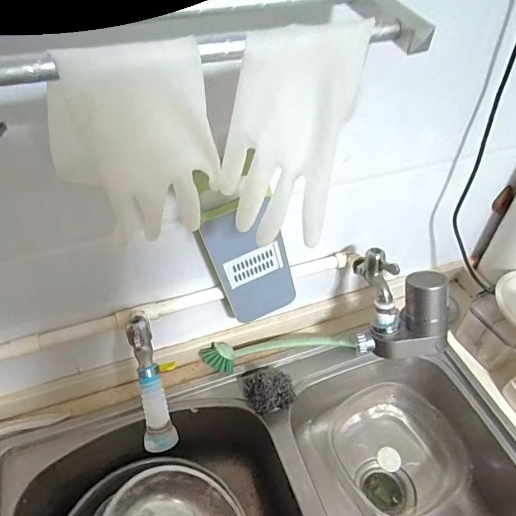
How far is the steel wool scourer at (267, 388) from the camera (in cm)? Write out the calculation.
Opposite edges: (243, 397), (292, 383)
True span across the line of sight ~ 8.2 cm
Span in the image = sqrt((292 - 243)**2 + (397 - 383)**2) = 51 px
Focal length ~ 440 px
Depth = focal length * true span / span in the image = 440 * 8.2 / 51 = 70.7 cm
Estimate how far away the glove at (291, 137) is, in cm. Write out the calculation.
Opposite edges: (312, 25), (261, 245)
True span across the line of sight ~ 17.9 cm
Span in the image = sqrt((312 - 261)**2 + (245 - 25)**2) = 226 px
Depth = focal length * true span / span in the image = 440 * 17.9 / 226 = 34.8 cm
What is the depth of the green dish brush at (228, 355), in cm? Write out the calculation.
Opposite edges: (202, 359), (369, 346)
True span across the line of sight ~ 29.4 cm
Span in the image = sqrt((369 - 202)**2 + (359 - 346)**2) = 168 px
Depth = focal length * true span / span in the image = 440 * 29.4 / 168 = 77.0 cm
